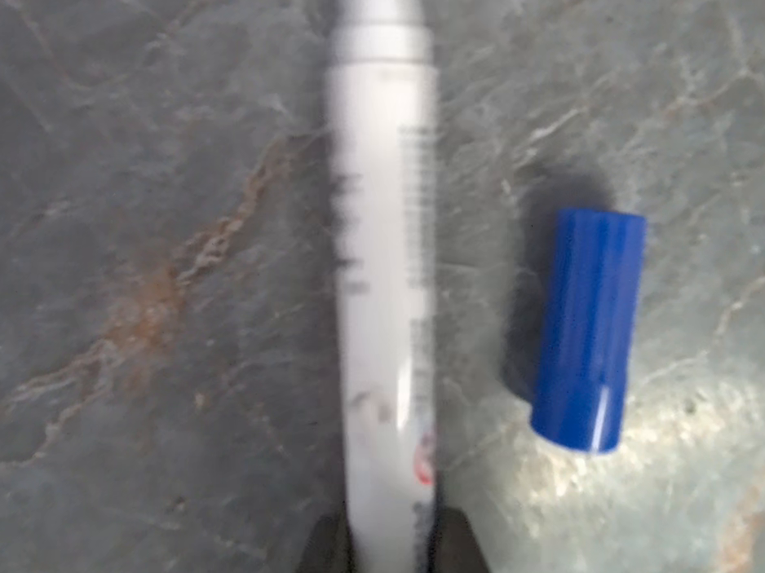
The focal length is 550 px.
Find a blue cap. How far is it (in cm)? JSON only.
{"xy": [585, 356], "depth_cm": 8.4}
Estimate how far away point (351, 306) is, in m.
0.083
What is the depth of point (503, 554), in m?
0.100
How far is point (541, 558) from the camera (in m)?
0.100
